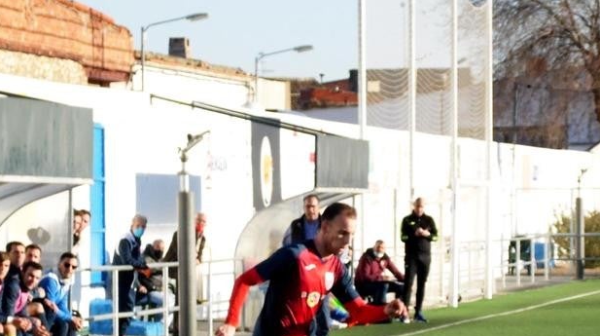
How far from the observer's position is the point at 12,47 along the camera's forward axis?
4825 cm

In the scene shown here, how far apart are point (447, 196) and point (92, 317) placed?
550 inches

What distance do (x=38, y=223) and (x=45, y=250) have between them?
1.50 ft

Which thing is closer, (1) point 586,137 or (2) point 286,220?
(2) point 286,220

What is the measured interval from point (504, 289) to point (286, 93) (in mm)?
34057

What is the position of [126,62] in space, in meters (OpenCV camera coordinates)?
(-5.71, -3.46, 56.51)

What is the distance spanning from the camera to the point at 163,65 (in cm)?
5733

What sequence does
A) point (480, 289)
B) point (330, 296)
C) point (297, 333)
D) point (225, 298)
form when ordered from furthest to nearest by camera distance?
point (480, 289)
point (225, 298)
point (330, 296)
point (297, 333)

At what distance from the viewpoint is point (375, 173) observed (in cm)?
3351

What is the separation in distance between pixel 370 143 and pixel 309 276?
77.8 ft

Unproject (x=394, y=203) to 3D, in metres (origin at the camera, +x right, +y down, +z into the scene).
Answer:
(1.62, 0.60, 29.28)

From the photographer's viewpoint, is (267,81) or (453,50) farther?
(267,81)

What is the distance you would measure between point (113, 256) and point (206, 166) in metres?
3.92

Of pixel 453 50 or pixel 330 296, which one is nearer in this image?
pixel 330 296

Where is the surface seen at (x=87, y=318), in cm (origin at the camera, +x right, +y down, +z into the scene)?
(-243, 172, 1951)

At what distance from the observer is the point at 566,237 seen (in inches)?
1786

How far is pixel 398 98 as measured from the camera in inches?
1206

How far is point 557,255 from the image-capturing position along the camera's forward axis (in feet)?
154

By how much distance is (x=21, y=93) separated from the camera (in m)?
22.8

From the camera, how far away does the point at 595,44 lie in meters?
60.8

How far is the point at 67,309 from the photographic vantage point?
18295mm

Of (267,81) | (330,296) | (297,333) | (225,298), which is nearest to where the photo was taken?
(297,333)

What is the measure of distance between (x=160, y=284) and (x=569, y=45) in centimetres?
3877
